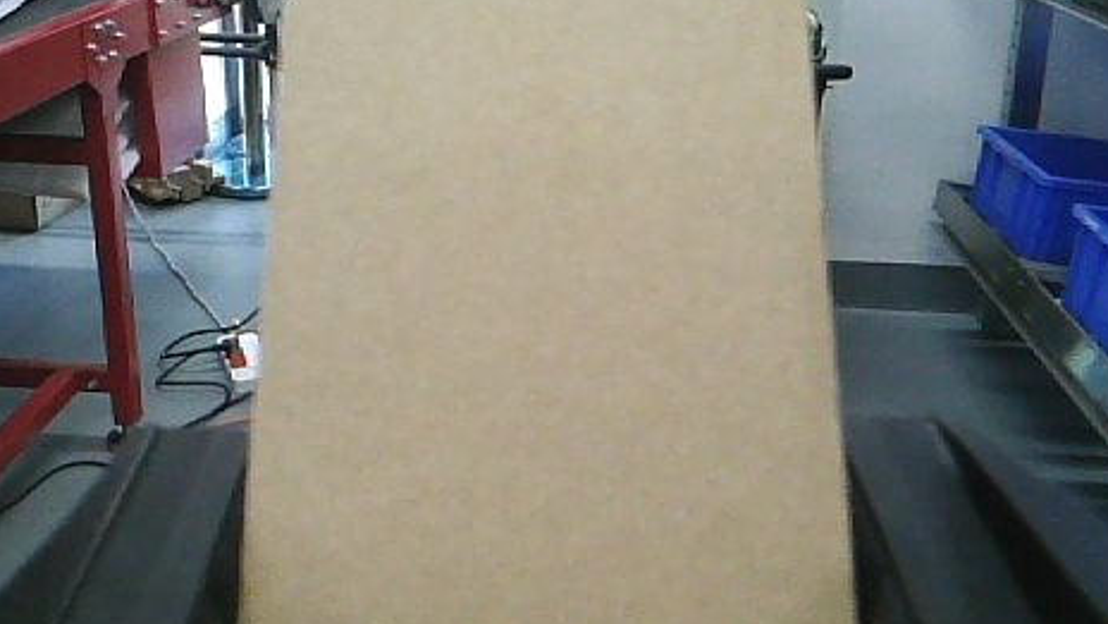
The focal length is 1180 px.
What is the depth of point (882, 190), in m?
2.411
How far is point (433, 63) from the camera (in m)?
0.092
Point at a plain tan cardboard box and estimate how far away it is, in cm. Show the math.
Position in the image: (543, 118)
Edge pixels: (275, 215), (820, 215)
Size in pixels = 820 - 275 = 545 px
Physical size: about 4.1 cm
Distance = focal length * physical size / size in pixels = 1180 * 4.1 / 545 = 8.9 cm
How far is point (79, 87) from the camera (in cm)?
187.5
